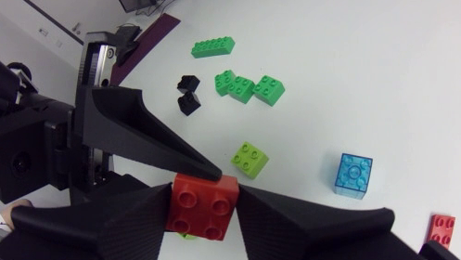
How wide should I open the fingers to get around the red brick seen at <203, 205>? Round it. Don't use digits.
=> Three centimetres
Estimate depth: the red brick seen at <203, 205>. Round it. Don't use digits.
=> Ten centimetres
Calculate the distance from the blue brick seen at <353, 175> to the red brick seen at <203, 205>. Round it. Don't use digits.
=> Fourteen centimetres
So how far away from us is the blue brick seen at <353, 175> in this picture? Round it. Don't use digits.
=> Fifteen centimetres
